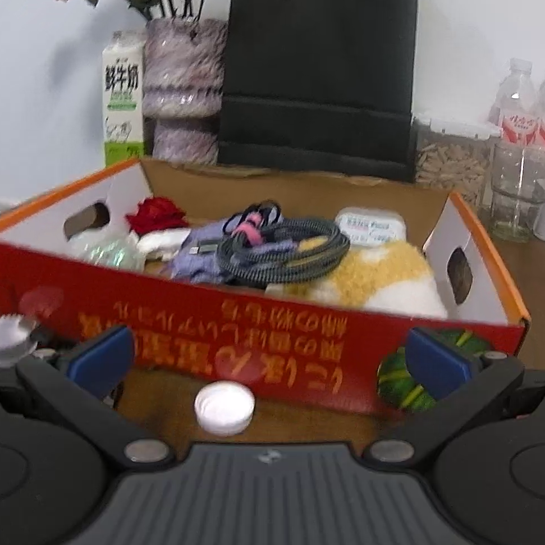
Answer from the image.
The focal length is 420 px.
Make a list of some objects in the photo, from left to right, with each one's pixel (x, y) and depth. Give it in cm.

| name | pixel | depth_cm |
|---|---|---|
| milk carton | [123, 59] | 59.2 |
| red fabric rose | [153, 214] | 37.9 |
| marbled flower vase | [183, 77] | 54.5 |
| white bottle cap | [221, 408] | 19.6 |
| coiled black cable | [235, 257] | 27.6 |
| yellow and white plush toy | [392, 277] | 24.5 |
| clear plastic bottle | [512, 110] | 48.6 |

